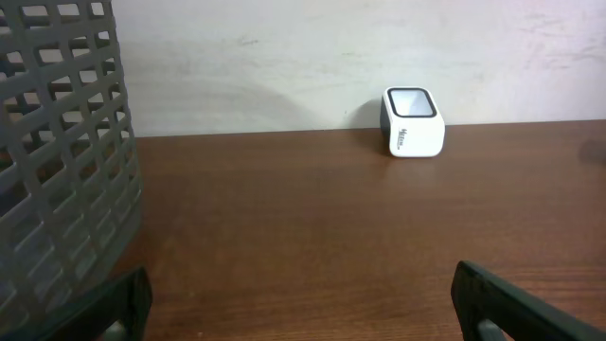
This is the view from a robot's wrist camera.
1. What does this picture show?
It shows a brown wooden tabletop with a grey holed basket on the left and a small white device near the wall, seen from between two dark gripper fingers.
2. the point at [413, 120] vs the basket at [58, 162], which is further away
the point at [413, 120]
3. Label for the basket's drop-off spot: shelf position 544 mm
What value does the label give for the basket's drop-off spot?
544 mm
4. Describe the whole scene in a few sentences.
A dark brown wooden table stands against a pale, slightly marked wall. A grey plastic basket with square holes is at the left, and a small white box-shaped device with a dark panel on its top sits near the back edge. Two dark gripper fingers reach in from the bottom corners.
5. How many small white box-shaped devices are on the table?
One.
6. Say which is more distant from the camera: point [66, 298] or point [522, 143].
point [522, 143]
